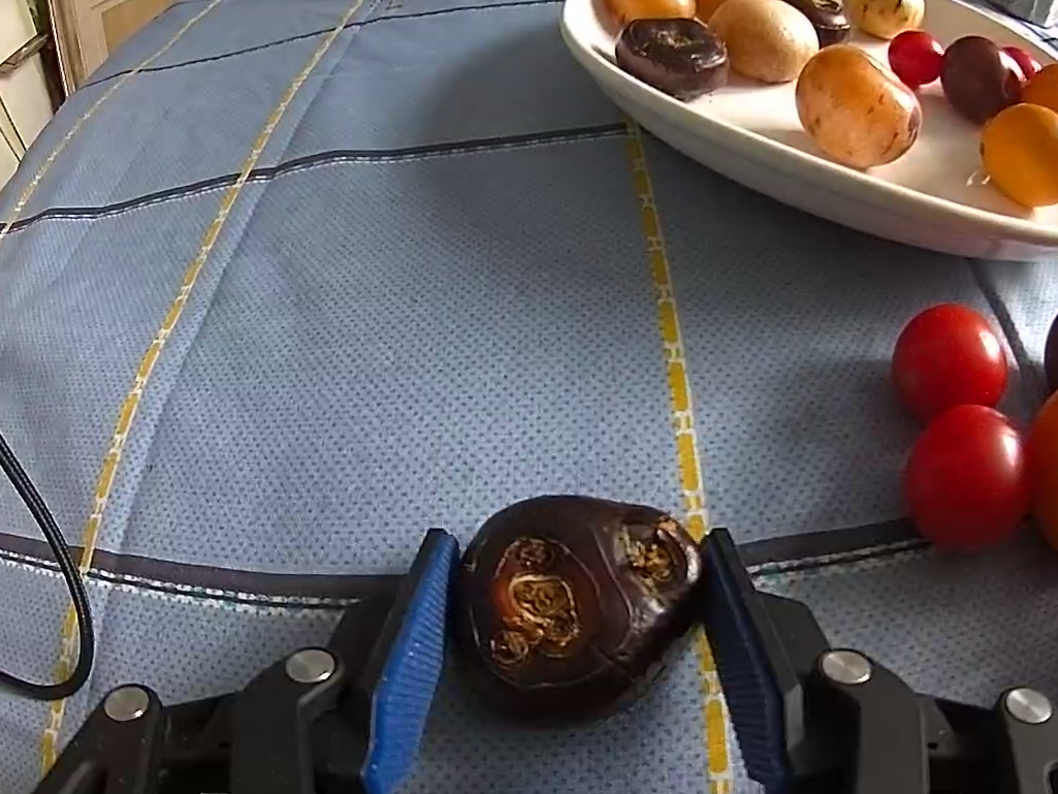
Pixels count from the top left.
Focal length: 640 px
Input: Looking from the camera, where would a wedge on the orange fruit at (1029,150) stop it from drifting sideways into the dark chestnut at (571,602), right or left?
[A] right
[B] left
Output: B
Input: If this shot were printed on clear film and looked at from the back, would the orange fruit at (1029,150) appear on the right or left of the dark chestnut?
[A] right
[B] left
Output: B
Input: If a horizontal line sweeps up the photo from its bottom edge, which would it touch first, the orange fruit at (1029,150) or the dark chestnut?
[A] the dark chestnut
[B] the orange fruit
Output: A
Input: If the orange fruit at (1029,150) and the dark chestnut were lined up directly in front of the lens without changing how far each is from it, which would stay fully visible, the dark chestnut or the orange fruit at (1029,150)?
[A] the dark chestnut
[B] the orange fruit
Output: A
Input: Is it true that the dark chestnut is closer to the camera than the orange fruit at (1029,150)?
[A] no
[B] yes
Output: B
